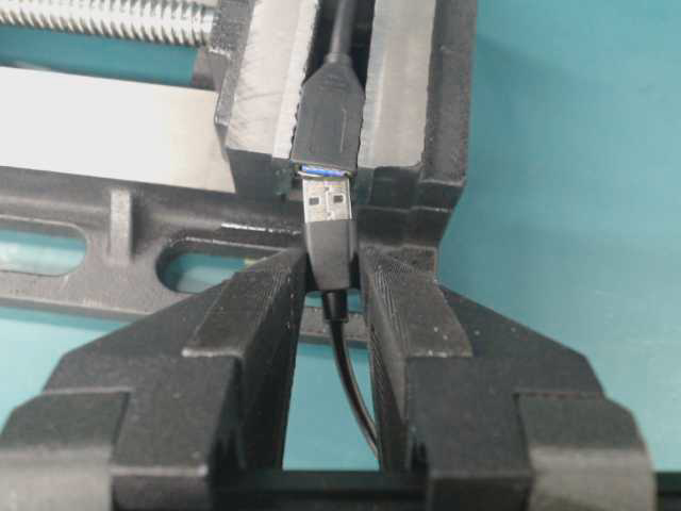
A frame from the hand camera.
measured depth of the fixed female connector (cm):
21
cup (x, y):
Cup not found
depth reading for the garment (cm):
Garment not found
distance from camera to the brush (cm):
Not in frame
